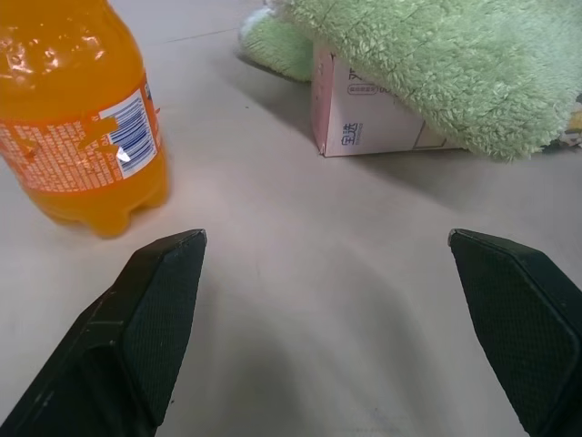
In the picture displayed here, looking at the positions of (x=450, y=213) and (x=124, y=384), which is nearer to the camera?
(x=124, y=384)

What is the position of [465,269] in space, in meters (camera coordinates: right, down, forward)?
(0.046, 0.013, 0.094)

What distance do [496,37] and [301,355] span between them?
0.134 metres

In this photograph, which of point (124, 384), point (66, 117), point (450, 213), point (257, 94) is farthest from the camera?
point (257, 94)

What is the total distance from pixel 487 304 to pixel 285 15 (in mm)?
138

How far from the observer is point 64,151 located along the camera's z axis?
12.4cm

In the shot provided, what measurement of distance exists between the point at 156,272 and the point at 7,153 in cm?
9.3

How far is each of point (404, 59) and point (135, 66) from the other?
9.9cm

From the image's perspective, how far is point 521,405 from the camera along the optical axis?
69 mm

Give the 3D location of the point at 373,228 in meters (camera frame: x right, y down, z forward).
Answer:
(0.038, 0.004, 0.167)

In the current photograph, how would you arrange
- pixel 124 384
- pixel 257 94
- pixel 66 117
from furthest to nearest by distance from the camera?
pixel 257 94 → pixel 66 117 → pixel 124 384

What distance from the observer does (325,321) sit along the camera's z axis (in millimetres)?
135

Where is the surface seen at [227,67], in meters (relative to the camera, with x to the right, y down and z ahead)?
(-0.046, -0.110, 0.259)

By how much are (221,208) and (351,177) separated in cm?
7.0

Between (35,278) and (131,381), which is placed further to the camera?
(35,278)

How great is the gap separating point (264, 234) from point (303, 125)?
0.089 metres

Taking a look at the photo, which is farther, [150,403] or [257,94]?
[257,94]

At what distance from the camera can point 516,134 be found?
12.9 cm

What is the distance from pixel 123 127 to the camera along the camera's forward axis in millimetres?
132

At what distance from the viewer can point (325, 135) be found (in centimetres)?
19.6

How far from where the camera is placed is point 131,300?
0.064 meters

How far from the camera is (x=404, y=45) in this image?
0.428 ft

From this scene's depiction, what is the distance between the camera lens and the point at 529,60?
12.8 centimetres
